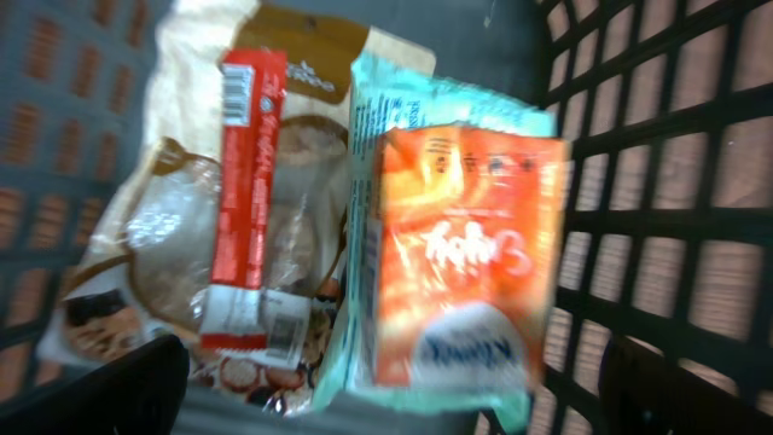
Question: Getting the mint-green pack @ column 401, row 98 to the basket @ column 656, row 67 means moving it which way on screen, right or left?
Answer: Right

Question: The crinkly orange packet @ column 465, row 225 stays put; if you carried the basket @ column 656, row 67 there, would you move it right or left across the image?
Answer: Left

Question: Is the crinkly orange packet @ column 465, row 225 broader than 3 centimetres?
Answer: Yes

